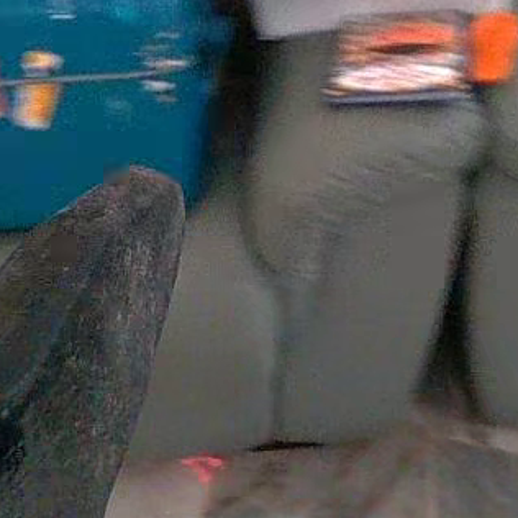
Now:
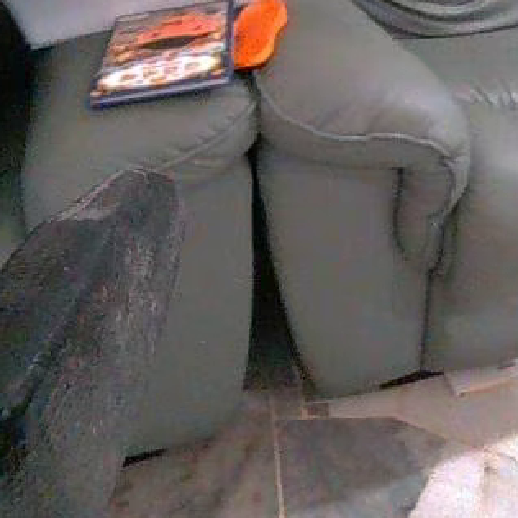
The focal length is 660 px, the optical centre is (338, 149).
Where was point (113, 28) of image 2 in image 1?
[342, 28]
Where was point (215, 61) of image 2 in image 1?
[452, 73]
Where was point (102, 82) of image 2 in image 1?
[338, 81]
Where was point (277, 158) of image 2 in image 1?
[497, 179]
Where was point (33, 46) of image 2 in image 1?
[263, 38]
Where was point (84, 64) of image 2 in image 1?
[316, 61]
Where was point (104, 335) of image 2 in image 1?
on the gripper
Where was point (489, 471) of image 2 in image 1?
out of view
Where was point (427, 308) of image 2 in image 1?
out of view
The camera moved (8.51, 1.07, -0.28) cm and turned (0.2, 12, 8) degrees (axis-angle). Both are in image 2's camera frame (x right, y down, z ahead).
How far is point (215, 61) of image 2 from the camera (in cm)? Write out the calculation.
In image 1: (452, 73)
Lens distortion: small
Corrected for the turn = (452, 73) rotated by (-0.2, -12, -8) degrees = (302, 71)
Shift in x = 302 - 215 = 87 px
Pixels from centre = 302 - 338 = -36 px
Depth = (focal length · move right - pixels from centre · move ahead) / shift = (660 · 8.51 - (-36) · (-0.28)) / 87 = (5616.6 - 10.08) / 87 = 5606.52 / 87 = 64.4 cm
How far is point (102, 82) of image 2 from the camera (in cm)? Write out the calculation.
In image 1: (338, 81)
Lens distortion: small
Corrected for the turn = (338, 81) rotated by (-0.2, -12, -8) degrees = (189, 92)
Shift in x = 189 - 102 = 87 px
Pixels from centre = 189 - 338 = -149 px
Depth = (focal length · move right - pixels from centre · move ahead) / shift = (660 · 8.51 - (-149) · (-0.28)) / 87 = (5616.6 - 41.72) / 87 = 5574.88 / 87 = 64.1 cm
